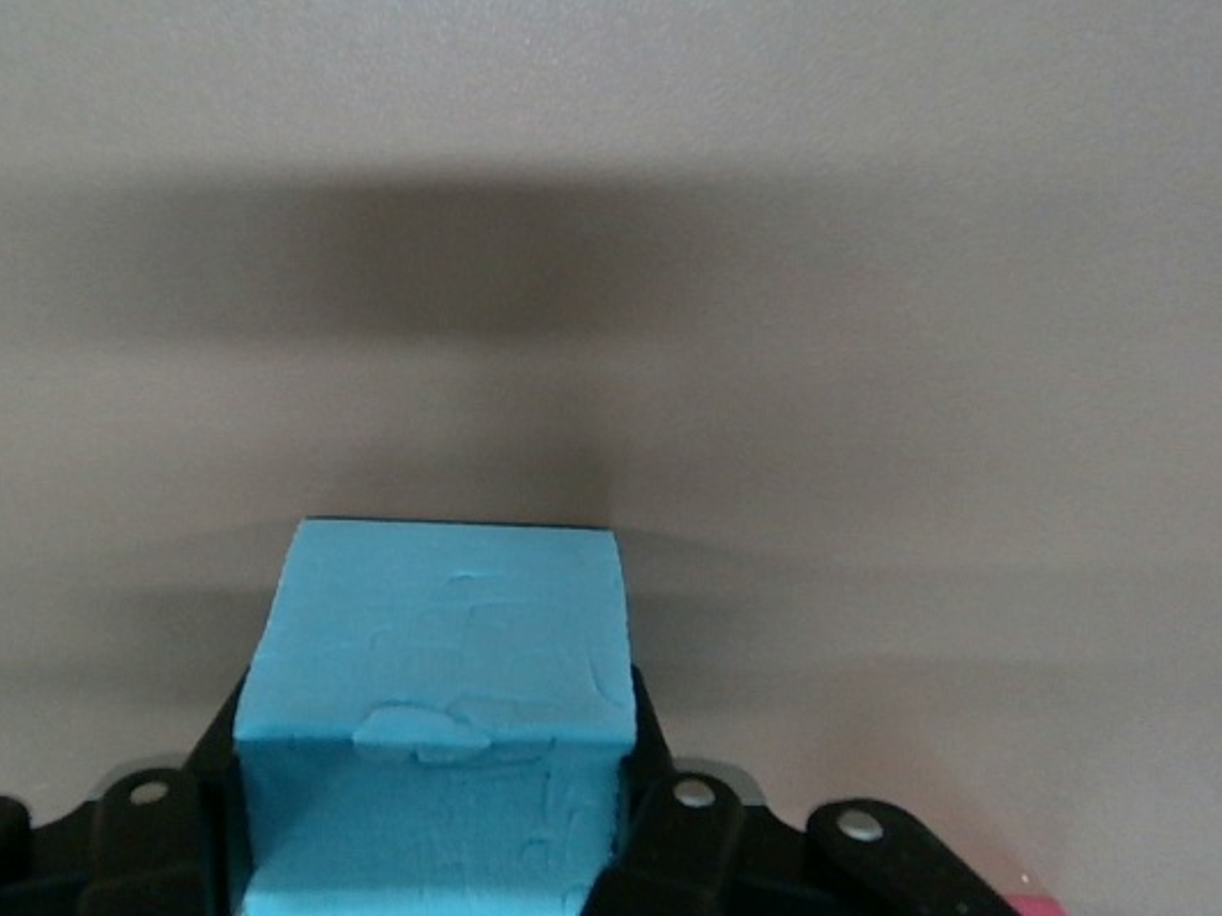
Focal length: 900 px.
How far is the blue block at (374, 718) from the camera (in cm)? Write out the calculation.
True size ~ 5.6 cm
Opposite edges: (235, 718), (634, 718)
Size in the image = 634 - 235 = 399 px
Distance = focal length * true size / size in the image = 900 * 5.6 / 399 = 12.6 cm
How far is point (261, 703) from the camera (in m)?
0.126
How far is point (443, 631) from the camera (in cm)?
14.2
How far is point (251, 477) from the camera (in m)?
0.174
